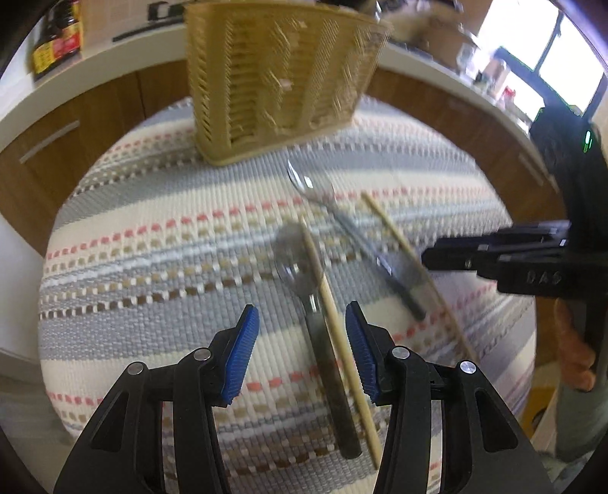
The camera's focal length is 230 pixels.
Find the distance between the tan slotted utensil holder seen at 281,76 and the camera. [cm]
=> 14
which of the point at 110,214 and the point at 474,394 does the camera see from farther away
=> point at 110,214
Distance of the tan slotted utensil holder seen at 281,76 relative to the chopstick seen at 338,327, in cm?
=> 19
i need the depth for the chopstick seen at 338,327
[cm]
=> 15
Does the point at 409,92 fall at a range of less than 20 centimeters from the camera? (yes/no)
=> no
